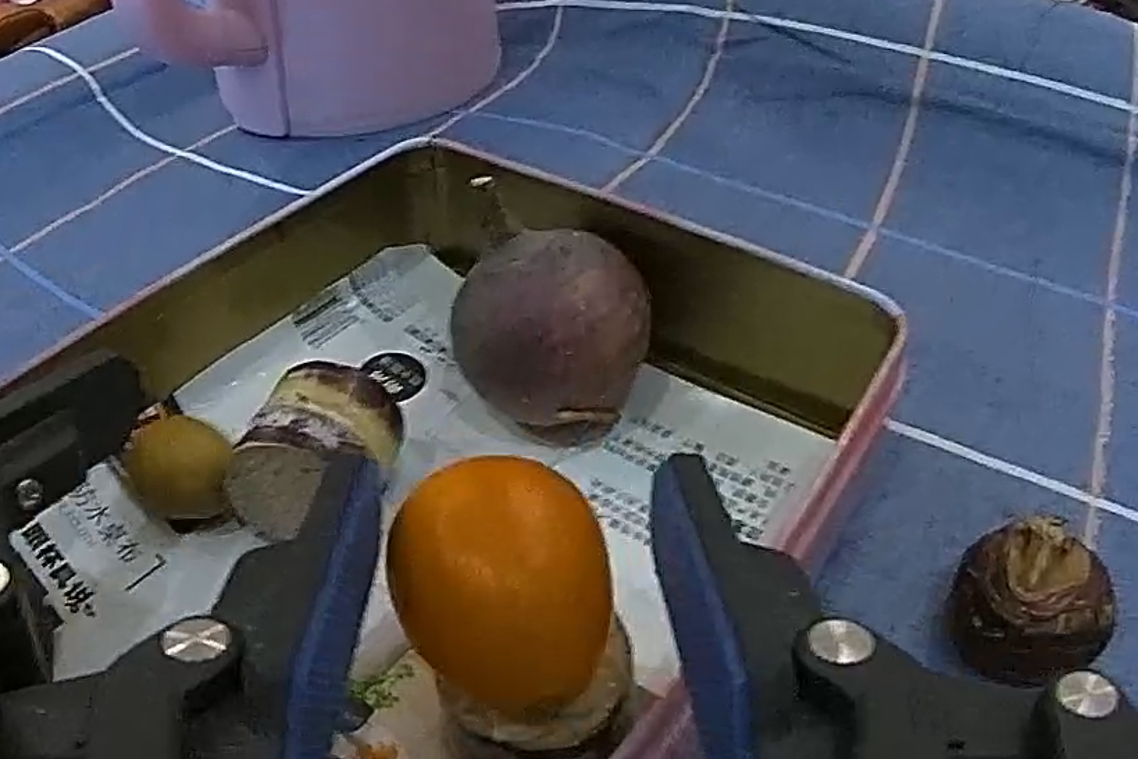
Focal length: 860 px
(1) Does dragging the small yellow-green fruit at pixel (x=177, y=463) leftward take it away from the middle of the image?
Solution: Yes.
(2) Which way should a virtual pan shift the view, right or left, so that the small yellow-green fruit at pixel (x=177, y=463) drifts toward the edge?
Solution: Right.
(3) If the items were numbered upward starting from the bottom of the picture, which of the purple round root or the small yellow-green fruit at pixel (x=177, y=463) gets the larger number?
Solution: The purple round root.
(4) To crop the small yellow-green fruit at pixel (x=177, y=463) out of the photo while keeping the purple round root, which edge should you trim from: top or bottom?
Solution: Bottom.
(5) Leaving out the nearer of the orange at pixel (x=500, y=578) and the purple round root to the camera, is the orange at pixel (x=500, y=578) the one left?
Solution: No.
